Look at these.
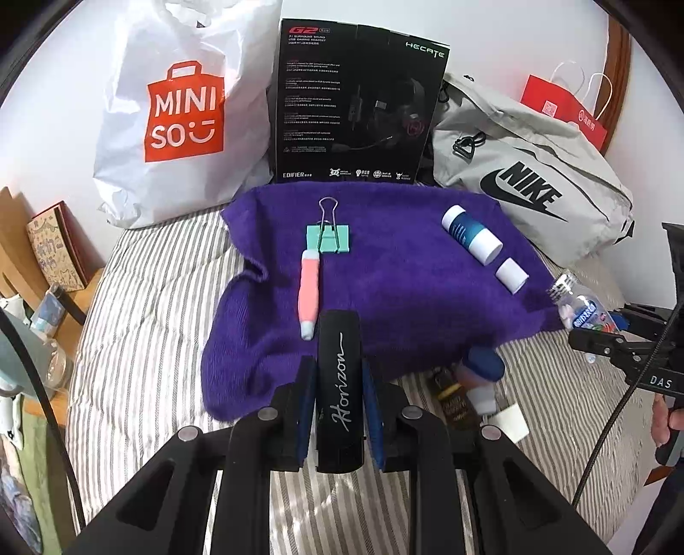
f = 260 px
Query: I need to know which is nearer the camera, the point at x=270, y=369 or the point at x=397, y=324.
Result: point at x=270, y=369
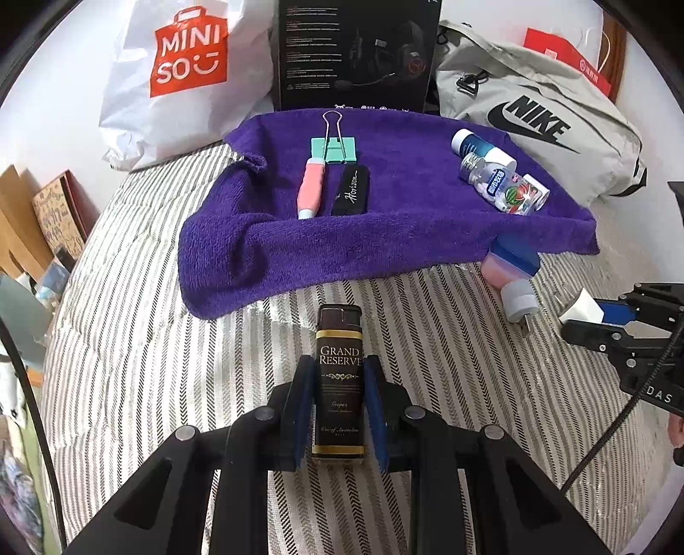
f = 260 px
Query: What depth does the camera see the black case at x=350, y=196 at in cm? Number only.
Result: 18
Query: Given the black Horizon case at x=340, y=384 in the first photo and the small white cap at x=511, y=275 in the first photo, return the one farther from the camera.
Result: small white cap
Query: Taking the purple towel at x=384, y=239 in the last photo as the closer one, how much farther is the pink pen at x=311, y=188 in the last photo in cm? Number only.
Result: 4
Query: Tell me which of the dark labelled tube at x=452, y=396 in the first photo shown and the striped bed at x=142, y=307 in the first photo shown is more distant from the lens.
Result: striped bed
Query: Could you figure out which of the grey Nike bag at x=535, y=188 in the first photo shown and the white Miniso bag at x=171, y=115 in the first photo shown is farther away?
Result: grey Nike bag
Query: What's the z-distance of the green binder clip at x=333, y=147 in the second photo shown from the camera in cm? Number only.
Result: 22
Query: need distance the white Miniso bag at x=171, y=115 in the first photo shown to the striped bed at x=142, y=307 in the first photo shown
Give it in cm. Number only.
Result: 19
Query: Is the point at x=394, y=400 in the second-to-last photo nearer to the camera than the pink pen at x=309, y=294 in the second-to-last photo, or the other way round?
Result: point at x=394, y=400 in the second-to-last photo
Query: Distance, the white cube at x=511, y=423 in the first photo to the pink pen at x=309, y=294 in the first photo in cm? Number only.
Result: 19
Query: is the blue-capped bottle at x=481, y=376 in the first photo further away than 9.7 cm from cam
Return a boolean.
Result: True
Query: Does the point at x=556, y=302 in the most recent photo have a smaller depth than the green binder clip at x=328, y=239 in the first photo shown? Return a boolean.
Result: True
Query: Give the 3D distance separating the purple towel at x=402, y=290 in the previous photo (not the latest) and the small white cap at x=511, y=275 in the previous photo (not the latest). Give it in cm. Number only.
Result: 13
